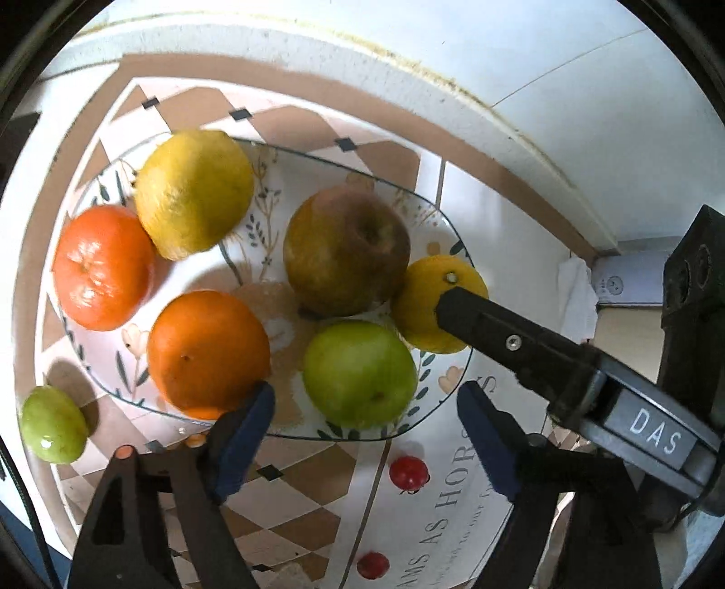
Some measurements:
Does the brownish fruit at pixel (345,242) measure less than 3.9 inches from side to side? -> yes
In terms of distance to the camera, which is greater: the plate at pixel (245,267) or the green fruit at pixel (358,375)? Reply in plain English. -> From the camera's viewpoint, the farther of the plate at pixel (245,267) and the green fruit at pixel (358,375) is the plate.
